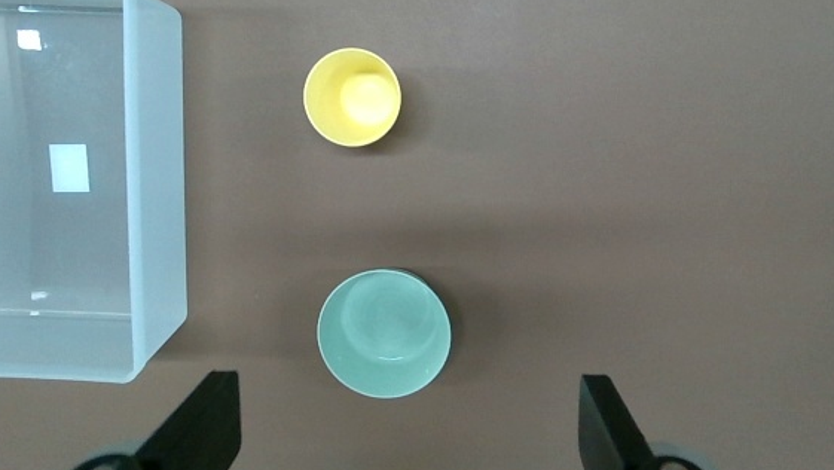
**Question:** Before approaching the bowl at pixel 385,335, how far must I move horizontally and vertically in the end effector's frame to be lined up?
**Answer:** 2.1 inches left, 5.4 inches down

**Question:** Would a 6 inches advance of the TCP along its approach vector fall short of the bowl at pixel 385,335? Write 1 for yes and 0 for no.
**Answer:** 1

